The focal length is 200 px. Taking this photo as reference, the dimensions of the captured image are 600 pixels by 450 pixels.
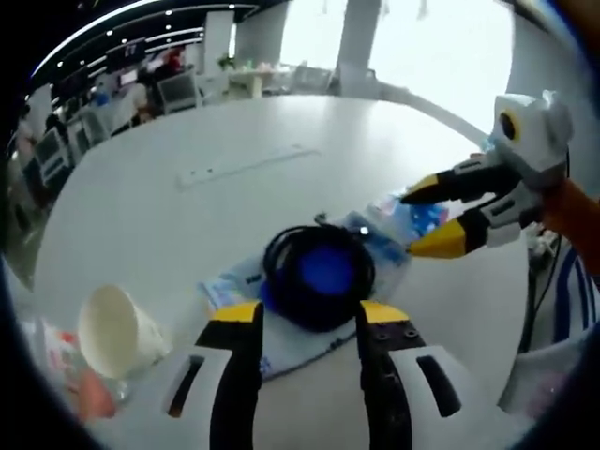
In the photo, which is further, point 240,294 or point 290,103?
point 290,103

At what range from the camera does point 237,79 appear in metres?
2.583

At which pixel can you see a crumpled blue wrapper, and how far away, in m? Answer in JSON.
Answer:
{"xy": [416, 216], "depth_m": 0.285}

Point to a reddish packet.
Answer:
(66,375)

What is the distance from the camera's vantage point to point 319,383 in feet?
0.422

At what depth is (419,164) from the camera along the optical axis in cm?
47.4

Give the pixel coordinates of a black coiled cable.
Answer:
(319,270)

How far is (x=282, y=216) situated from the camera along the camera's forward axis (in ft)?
0.874

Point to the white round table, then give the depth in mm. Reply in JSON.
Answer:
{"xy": [187, 216], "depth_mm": 244}

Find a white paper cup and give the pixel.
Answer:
(112, 328)

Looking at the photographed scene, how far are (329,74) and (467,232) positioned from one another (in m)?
2.725

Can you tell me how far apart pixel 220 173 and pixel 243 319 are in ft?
0.975

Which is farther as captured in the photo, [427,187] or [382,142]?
[382,142]

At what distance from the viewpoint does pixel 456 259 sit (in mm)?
247

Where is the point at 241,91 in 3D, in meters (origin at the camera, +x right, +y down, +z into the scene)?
(-1.167, -2.256, 2.816)

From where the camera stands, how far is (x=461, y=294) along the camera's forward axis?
7.94 inches

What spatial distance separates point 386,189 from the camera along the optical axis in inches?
13.79

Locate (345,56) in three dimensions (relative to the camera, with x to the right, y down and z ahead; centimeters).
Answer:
(55.7, -242.8, 217.7)

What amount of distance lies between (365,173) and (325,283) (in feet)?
0.861

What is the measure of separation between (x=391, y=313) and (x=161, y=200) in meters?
0.337

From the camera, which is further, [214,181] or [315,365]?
[214,181]

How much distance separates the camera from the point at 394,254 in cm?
21.5

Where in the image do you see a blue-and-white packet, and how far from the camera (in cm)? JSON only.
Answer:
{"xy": [281, 342], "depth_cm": 15.0}
